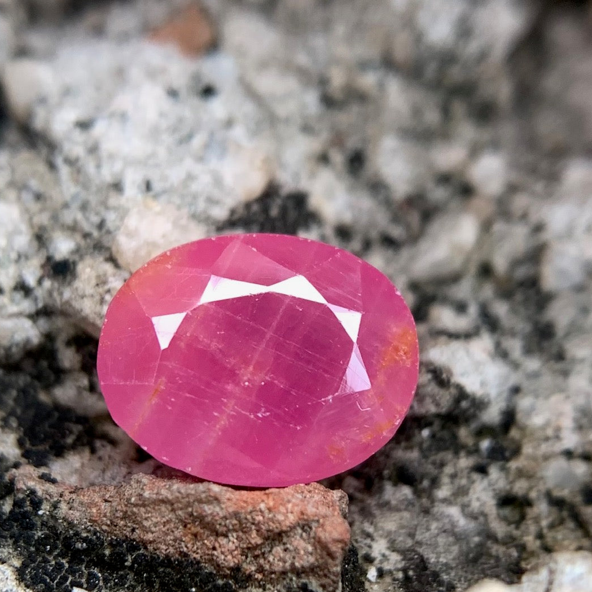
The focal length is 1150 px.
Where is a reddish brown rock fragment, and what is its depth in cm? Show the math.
Pixel: (217, 524)
Edge pixels: (18, 487), (347, 544)
Size in pixels = √((347 - 18)² + (544 - 487)²) = 334 px
Real size ≈ 1.2 cm
Distance = focal length × real size / size in pixels = 1150 × 1.2 / 334 = 4.1 cm
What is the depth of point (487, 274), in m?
0.050
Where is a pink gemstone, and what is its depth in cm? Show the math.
Pixel: (258, 359)
Edge pixels: (100, 355), (416, 363)
Size in pixels = √((416 - 100)² + (363 - 355)²) = 316 px
Real size ≈ 1.2 cm
Distance = focal length × real size / size in pixels = 1150 × 1.2 / 316 = 4.4 cm
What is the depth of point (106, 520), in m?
0.042
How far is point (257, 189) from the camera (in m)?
0.049
